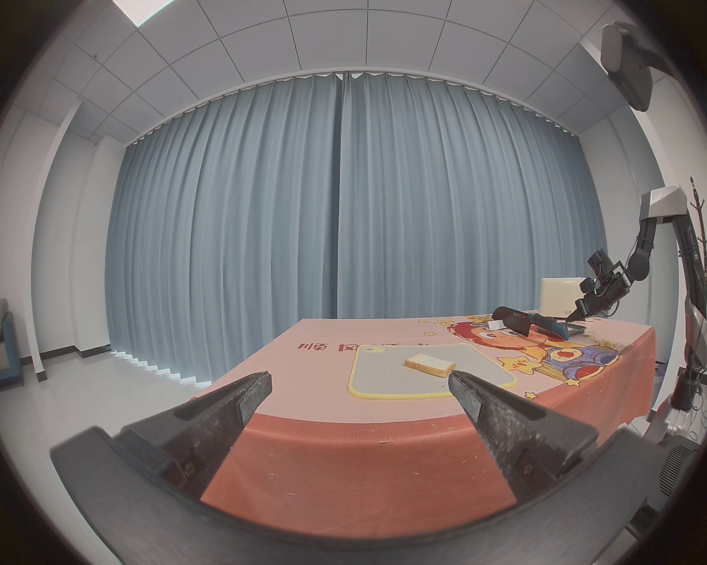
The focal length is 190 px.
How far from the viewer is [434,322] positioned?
0.635m

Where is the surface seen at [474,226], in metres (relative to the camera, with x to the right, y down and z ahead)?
(0.873, -0.376, 1.179)

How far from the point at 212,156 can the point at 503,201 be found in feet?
7.958

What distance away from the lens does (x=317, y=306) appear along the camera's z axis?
121.0 cm

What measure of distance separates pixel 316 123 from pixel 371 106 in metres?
0.475

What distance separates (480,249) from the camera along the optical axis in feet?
3.835

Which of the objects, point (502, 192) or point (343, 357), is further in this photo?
point (502, 192)

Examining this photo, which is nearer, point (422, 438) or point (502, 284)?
point (422, 438)

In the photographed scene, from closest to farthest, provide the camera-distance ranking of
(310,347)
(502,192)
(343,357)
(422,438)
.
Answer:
1. (422,438)
2. (343,357)
3. (310,347)
4. (502,192)

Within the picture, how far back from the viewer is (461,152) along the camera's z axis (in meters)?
1.182

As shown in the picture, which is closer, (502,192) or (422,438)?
(422,438)

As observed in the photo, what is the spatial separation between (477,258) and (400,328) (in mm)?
997

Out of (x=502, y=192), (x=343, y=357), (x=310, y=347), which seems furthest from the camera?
(x=502, y=192)

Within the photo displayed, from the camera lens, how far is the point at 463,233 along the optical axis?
1189 millimetres

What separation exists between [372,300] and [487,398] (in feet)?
3.784

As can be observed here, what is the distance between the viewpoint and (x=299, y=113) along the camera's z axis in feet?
4.074

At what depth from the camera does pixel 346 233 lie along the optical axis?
120.6 centimetres

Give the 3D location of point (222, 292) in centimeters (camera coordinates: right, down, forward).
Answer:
(-95.5, 9.3, 125.4)

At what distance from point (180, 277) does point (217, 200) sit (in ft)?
2.354

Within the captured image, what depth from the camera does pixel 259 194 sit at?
4.151ft

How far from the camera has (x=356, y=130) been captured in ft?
4.011

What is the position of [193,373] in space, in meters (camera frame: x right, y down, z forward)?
(-1.411, 0.848, 1.300)

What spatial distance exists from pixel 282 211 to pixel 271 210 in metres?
0.078
